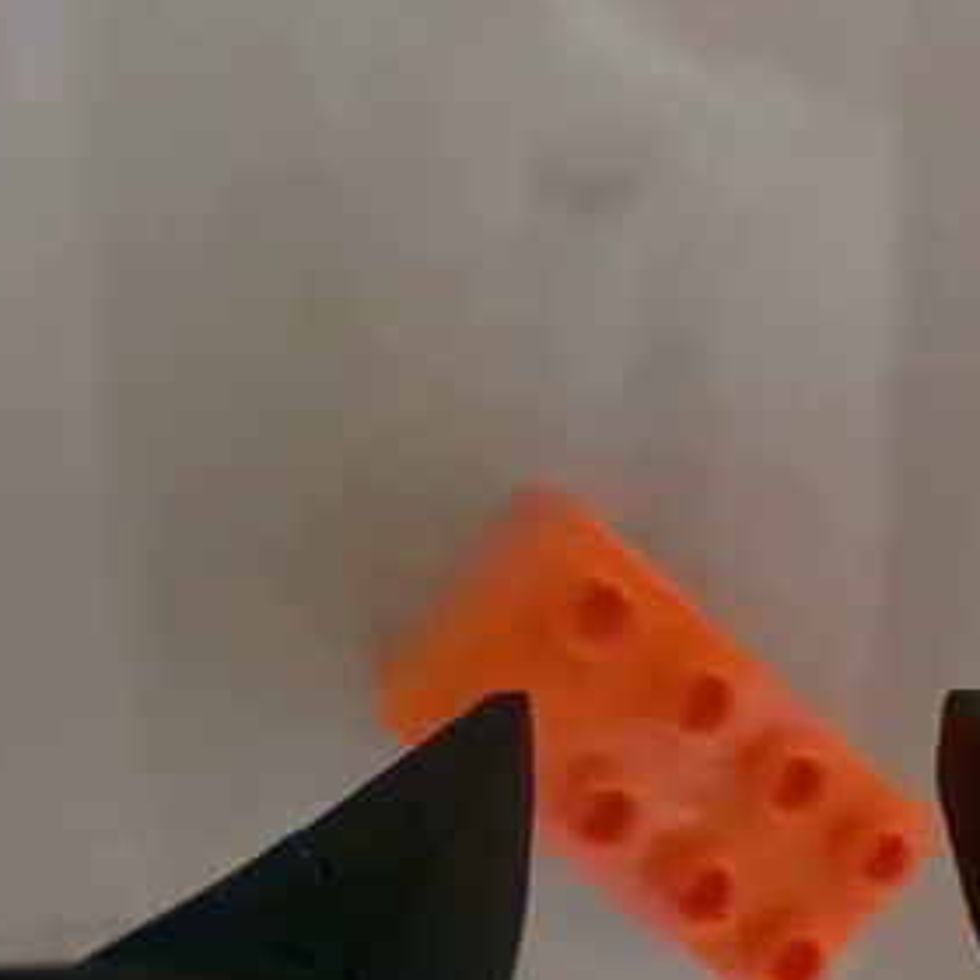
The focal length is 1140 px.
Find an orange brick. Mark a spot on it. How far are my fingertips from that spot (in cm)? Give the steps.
Where the fingertips would meet: at (739, 738), depth ~ 10.9 cm
Orange brick: at (670, 785), depth ~ 11.6 cm
Forward = object depth - fingertip depth = 11.6 - 10.9 = 0.7 cm
Right of the fingertips ~ -0.6 cm
Down from the fingertips ~ 0.6 cm
Straight-line distance = sqrt(forward**2 + right**2 + down**2) = sqrt(0.7**2 + (-0.6)**2 + 0.6**2) = 1.1 cm
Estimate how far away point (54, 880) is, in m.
0.12
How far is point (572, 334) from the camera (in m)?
0.12
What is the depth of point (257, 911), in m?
0.06
